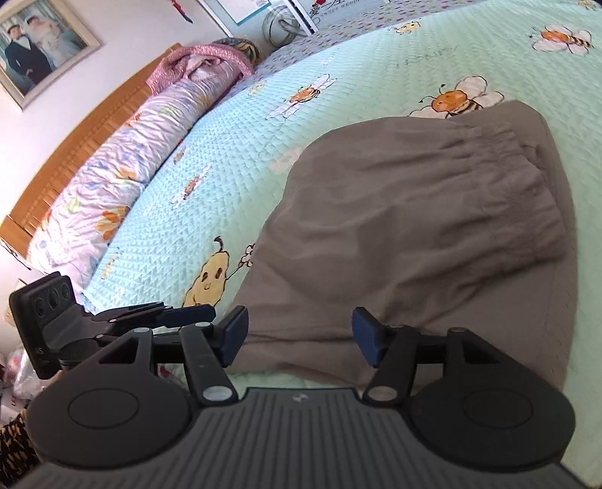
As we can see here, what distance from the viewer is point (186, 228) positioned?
48.4 centimetres

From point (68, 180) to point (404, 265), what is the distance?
1600mm

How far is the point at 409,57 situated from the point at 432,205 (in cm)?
43.9

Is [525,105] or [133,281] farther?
[133,281]

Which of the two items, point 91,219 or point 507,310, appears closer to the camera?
point 507,310

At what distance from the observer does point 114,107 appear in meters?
1.237

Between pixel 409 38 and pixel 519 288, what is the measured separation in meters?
0.655

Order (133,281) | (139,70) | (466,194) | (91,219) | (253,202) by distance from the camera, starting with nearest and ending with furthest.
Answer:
(466,194)
(253,202)
(133,281)
(91,219)
(139,70)

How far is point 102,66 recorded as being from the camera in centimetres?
121.0

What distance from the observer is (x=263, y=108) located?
677 mm

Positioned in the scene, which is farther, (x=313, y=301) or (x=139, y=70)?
(x=139, y=70)

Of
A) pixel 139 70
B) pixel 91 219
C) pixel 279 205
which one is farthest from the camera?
pixel 139 70

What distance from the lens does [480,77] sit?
0.911 feet

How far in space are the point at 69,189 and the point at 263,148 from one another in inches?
36.22

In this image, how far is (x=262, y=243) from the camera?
11.48 inches

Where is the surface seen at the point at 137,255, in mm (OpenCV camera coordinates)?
(-381, 23, 567)

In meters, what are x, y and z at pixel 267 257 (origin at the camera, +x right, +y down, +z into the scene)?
(-0.035, 0.012, 0.270)

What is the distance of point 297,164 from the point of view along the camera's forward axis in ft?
1.045

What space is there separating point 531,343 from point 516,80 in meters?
0.335

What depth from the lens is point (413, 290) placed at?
161 mm

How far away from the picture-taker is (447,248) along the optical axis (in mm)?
155

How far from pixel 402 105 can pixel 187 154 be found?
75.1 cm

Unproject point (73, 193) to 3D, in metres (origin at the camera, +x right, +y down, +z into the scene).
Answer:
(-0.891, -0.205, 0.806)
